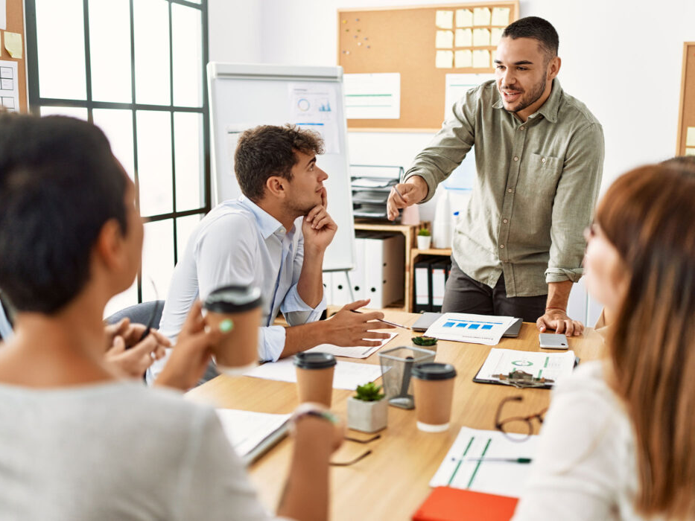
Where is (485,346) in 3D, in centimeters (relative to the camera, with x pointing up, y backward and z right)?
(-24, -194, 38)

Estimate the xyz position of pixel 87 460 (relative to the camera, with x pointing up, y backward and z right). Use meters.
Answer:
(-0.19, -0.67, -0.24)

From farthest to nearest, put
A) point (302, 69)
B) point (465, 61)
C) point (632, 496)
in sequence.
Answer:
point (465, 61)
point (302, 69)
point (632, 496)

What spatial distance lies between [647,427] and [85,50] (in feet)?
10.1

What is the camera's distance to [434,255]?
4.20 m

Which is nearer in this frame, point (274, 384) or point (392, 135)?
point (274, 384)

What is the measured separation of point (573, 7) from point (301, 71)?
157cm

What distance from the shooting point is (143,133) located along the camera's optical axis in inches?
143

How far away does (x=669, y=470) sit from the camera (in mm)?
781

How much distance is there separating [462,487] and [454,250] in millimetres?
1861

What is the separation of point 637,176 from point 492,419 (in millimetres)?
704

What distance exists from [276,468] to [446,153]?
6.06ft

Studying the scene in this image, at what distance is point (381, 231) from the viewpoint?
167 inches

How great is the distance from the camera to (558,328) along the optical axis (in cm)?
208

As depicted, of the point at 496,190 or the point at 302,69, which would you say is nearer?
the point at 496,190

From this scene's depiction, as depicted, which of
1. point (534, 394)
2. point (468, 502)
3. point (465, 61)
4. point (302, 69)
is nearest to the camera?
point (468, 502)

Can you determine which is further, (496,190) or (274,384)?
(496,190)

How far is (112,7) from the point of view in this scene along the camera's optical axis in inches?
133

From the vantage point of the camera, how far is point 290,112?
342cm

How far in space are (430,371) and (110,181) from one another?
735 mm

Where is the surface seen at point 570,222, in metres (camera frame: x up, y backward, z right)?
(0.14, -2.46, 0.79)

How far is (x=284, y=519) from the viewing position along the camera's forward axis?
0.90 meters

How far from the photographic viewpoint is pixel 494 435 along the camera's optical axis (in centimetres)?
131
